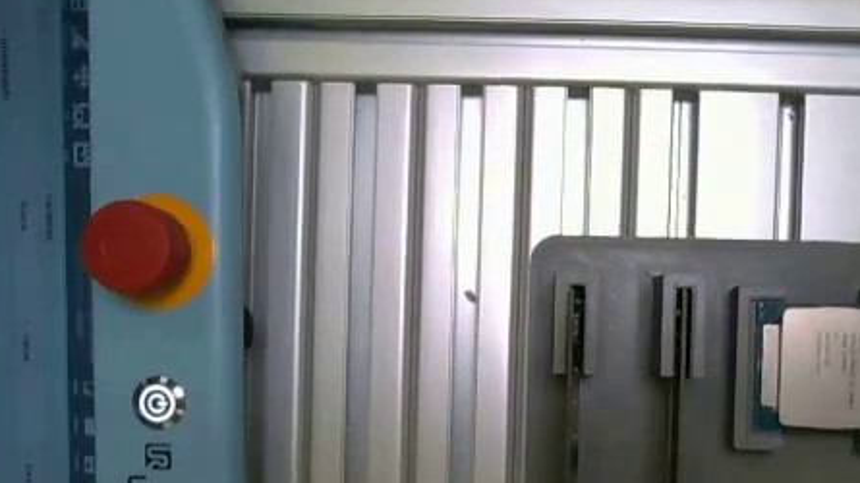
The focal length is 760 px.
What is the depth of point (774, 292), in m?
0.27
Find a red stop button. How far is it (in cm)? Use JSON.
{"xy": [138, 250], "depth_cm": 22.8}
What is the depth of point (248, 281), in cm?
29.0
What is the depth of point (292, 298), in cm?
29.0
